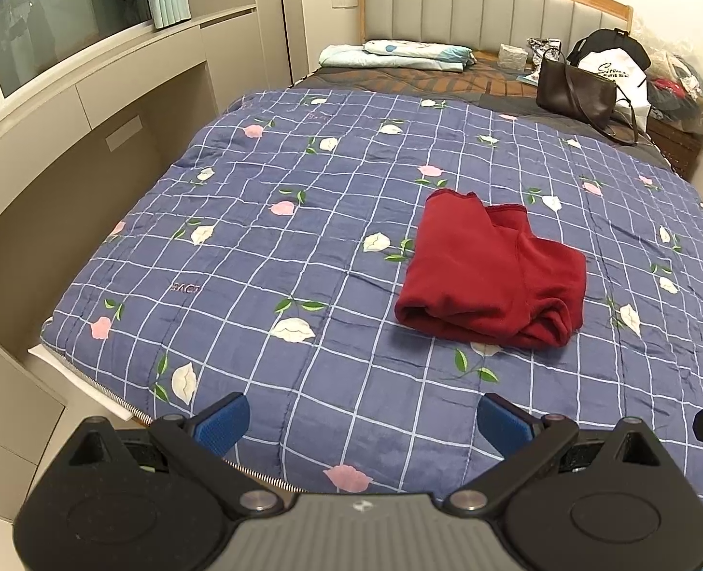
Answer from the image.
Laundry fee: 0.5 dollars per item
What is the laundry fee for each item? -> The laundry fee is 0.5 dollars per item.
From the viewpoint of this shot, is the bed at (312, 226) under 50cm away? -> No.
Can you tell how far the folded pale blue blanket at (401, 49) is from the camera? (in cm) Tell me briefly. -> Its depth is about 133.0cm.
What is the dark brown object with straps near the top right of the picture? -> A handbag
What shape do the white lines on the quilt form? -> A grid of squares
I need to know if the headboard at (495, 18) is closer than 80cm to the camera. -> No.
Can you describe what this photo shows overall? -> A robot gripper faces a bed in a bedroom, with a blue patterned quilt spread over it and a folded red cloth item lying on top. Bags and folded bedding sit near the headboard, and a window is at the upper left.
